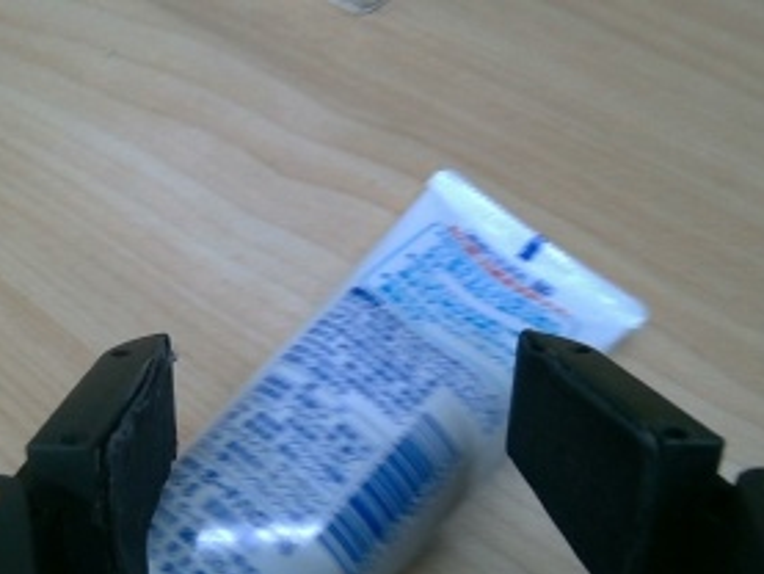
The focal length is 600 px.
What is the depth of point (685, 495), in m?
0.067
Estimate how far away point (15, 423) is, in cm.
13.8
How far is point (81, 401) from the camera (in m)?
0.076
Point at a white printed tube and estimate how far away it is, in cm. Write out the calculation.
Position in the image: (313, 489)
Endpoints: (255, 379), (428, 534)
Size in pixels = √((428 - 255)² + (534 - 379)²) = 232 px
Real size ≈ 4.9 cm
Distance = focal length · real size / size in pixels = 600 · 4.9 / 232 = 12.7 cm
